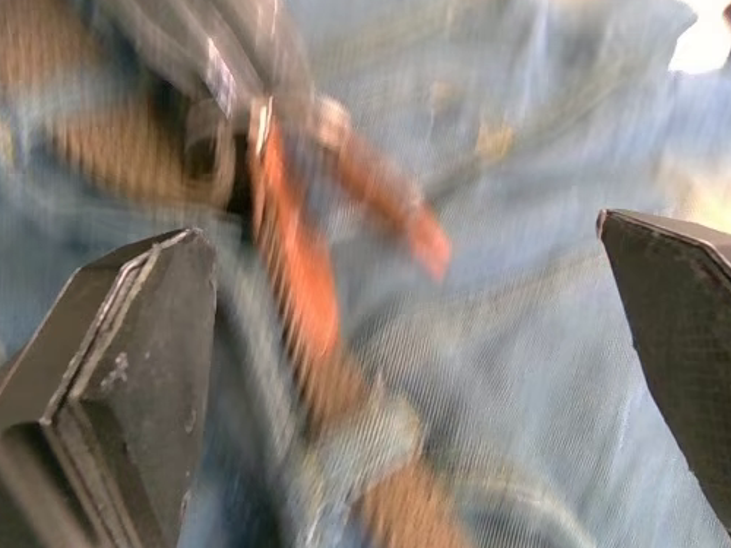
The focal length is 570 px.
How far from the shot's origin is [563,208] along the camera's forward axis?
250 mm

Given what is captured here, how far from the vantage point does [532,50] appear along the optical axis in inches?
11.74

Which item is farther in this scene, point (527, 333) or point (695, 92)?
point (695, 92)

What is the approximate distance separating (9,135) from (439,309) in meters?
0.135

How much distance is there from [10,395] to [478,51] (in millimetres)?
268

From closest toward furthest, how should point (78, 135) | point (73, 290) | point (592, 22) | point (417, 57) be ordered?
point (73, 290), point (78, 135), point (417, 57), point (592, 22)

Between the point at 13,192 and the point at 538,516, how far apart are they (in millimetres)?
177

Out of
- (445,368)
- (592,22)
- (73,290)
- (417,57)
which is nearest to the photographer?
(73,290)

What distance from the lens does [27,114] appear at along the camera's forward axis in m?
0.142

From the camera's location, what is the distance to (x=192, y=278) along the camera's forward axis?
0.294 feet

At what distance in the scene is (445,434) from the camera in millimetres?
178

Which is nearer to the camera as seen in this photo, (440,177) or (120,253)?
(120,253)

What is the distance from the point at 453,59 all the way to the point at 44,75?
0.185 m

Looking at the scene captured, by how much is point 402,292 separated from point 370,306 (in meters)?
0.015

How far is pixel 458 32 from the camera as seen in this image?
282 mm

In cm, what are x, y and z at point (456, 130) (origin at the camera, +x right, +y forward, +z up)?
(3.8, 24.4, 6.1)

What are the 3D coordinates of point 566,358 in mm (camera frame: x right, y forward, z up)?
(75, 220, -32)

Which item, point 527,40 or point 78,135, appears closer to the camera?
point 78,135

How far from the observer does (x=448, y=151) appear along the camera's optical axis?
236mm

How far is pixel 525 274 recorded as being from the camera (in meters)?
0.225

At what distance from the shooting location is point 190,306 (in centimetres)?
8.8

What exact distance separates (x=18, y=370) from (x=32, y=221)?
0.314ft

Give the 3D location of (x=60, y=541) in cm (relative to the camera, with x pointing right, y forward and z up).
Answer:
(-3.3, 6.4, -2.9)
